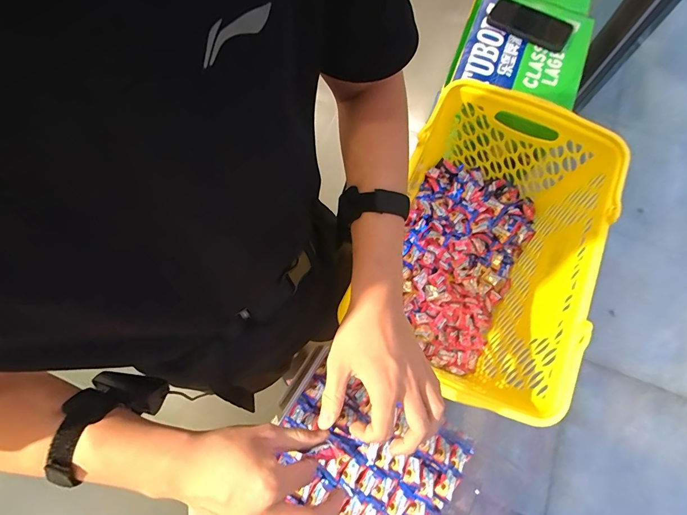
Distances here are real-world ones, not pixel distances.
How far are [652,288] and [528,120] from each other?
136.0 centimetres

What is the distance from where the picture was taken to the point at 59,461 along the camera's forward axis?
10.98 inches

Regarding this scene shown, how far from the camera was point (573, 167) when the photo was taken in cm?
60.4

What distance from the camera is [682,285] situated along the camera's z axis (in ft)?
4.668

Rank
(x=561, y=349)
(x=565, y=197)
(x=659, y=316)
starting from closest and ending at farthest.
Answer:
(x=561, y=349) → (x=565, y=197) → (x=659, y=316)

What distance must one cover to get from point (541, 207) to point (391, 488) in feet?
1.918

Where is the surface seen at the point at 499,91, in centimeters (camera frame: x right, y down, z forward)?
(25.5, -27.2, 56.0)

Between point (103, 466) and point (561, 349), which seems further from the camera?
point (561, 349)

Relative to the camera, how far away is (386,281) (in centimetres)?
32.1

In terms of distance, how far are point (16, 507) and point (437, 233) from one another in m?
1.831

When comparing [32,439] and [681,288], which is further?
[681,288]

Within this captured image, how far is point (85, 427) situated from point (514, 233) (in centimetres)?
71.2

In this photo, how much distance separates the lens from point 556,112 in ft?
1.810

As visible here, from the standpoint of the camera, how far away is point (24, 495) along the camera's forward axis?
1307 mm

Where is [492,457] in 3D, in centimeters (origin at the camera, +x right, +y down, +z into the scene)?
(55.0, 74.2, 126.7)

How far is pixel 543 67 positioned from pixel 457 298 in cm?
45.7

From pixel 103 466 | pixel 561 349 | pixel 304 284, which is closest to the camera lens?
pixel 103 466

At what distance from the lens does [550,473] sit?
1.219m

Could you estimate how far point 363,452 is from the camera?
1.612ft

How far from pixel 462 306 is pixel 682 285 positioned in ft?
4.583

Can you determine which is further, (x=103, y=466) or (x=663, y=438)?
(x=663, y=438)

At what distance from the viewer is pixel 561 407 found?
0.419 metres

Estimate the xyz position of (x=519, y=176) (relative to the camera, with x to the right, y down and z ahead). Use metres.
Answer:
(0.349, -0.161, 0.680)
